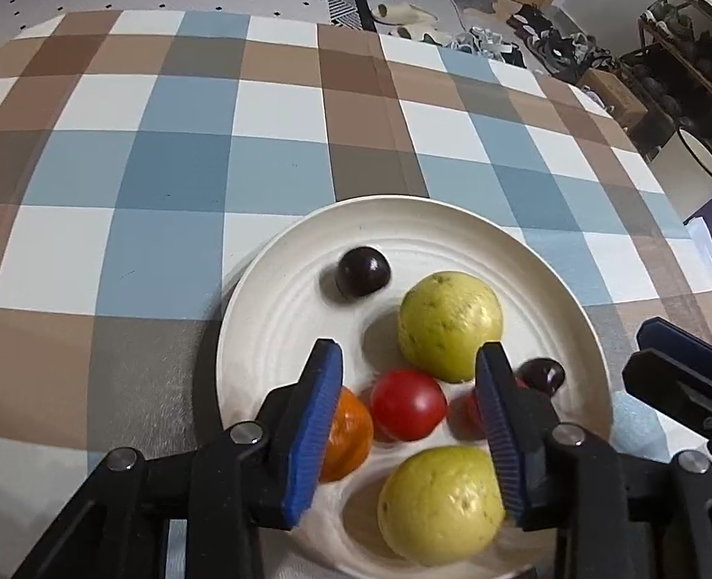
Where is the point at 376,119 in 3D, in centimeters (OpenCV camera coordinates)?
(1.3, -12.6, 30.3)

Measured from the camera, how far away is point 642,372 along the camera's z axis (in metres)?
0.128

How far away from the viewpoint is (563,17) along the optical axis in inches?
71.41

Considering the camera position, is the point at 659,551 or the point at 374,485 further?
the point at 374,485

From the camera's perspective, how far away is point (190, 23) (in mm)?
310

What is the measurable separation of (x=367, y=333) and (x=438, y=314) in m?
0.046

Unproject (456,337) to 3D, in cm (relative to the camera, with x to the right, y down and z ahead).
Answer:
(4.0, 2.0, 17.1)

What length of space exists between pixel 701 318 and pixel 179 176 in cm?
43.1

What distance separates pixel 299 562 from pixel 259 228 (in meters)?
0.167

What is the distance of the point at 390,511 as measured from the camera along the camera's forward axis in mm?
140

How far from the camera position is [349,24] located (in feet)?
4.016

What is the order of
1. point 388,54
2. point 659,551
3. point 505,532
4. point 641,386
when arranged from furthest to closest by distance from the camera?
point 388,54 > point 505,532 > point 641,386 > point 659,551

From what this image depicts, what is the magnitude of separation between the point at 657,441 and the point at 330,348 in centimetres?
24.2

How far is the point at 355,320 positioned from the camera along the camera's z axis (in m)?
0.210

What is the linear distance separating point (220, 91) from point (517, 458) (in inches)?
11.65

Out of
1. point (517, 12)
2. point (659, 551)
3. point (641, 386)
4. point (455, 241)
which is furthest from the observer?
point (517, 12)

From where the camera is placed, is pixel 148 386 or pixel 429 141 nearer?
pixel 148 386

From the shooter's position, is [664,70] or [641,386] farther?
[664,70]

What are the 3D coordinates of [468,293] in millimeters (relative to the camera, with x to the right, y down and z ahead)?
(48, 2, 177)

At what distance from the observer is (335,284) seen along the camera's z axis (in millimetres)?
215

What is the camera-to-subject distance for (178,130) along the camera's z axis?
0.247m

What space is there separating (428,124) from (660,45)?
168.6 centimetres

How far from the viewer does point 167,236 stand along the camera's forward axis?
8.28 inches
